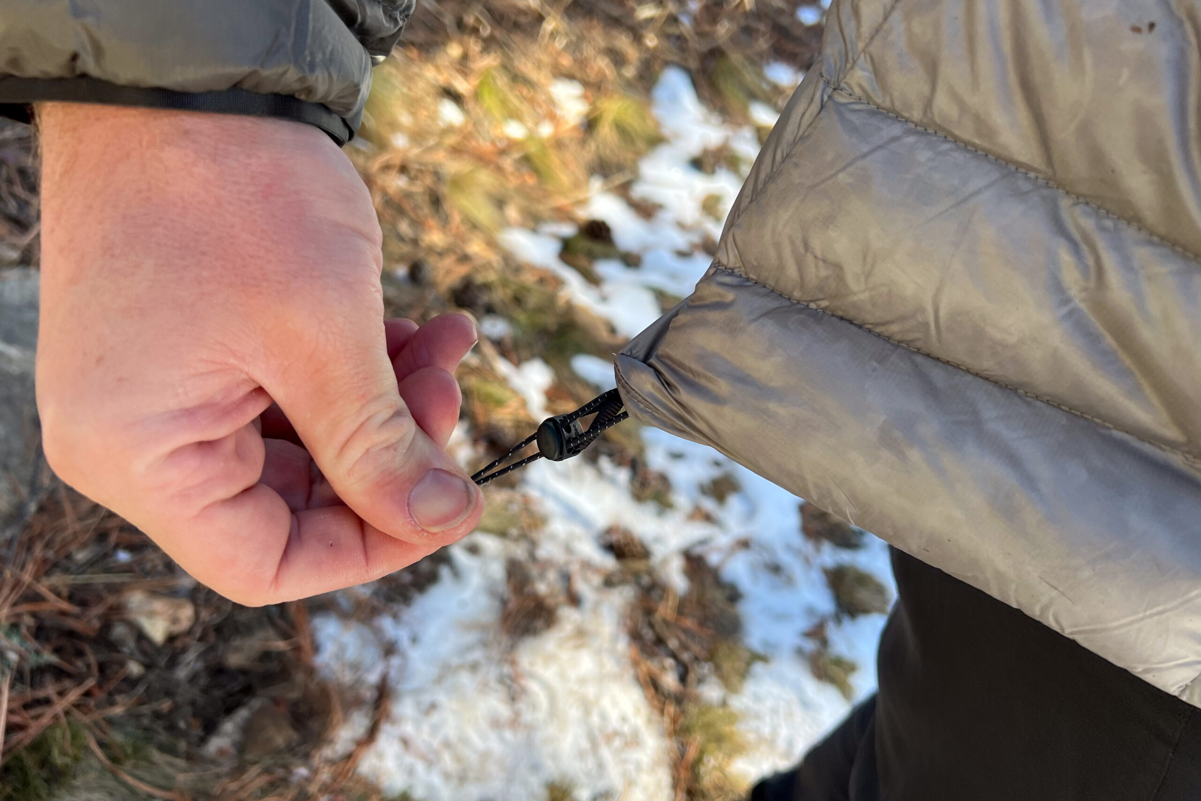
point (x=263, y=31) depth from viewpoint: 0.362m.
the rock seen at (x=159, y=615) distance to camera: 0.651m.
nearer of point (x=1120, y=169) and point (x=534, y=573): Point (x=1120, y=169).
measured distance the rock seen at (x=159, y=615) to point (x=825, y=217): 0.524m.
distance camera to point (x=825, y=217): 0.400m.
distance point (x=534, y=573) to point (x=263, y=31): 0.559m.
